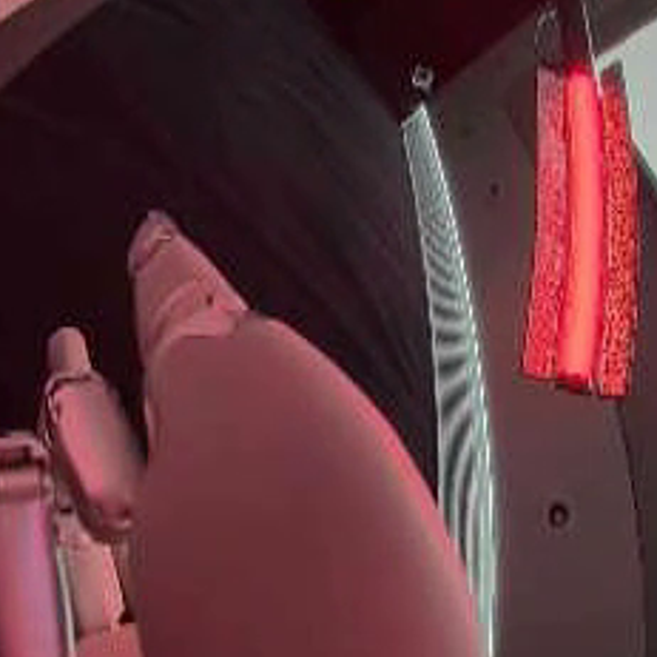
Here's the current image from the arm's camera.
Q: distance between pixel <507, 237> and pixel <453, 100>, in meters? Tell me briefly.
Approximately 1.12 m.
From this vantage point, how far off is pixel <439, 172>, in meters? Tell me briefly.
Estimated at 2.39 m.
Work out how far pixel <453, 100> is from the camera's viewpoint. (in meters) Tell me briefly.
Roughly 2.57 m.
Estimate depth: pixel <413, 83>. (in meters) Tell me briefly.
Its depth is about 2.77 m.
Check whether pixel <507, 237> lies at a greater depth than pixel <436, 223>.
No
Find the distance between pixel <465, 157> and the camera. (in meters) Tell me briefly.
Roughly 2.29 m.
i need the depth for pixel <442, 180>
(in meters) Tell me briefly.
Roughly 2.35 m.
